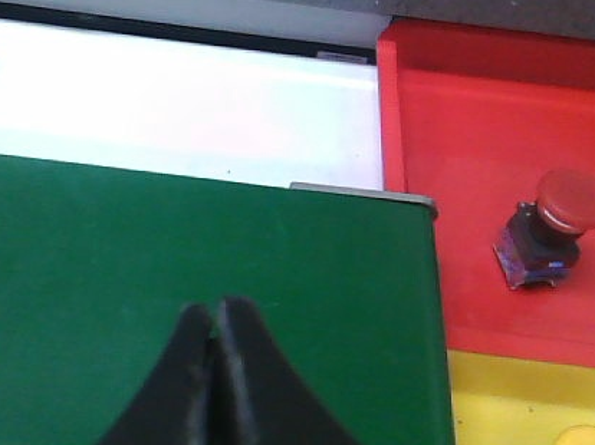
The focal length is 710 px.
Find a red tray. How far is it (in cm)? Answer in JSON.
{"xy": [487, 109], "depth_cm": 51.4}
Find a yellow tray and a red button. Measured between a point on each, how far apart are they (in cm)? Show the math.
Yellow tray: at (512, 404), depth ≈ 38.2 cm
Red button: at (574, 201), depth ≈ 37.1 cm
Offset across the image ≈ 11.3 cm
Depth offset = 38.2 − 37.1 = 1.1 cm
Straight-line distance = √(offset across the image² + depth offset²) = √(11.3² + 1.1²) = 11.4 cm
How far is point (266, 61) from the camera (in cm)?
53.2
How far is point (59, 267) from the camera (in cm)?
34.1
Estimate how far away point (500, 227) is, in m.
0.452
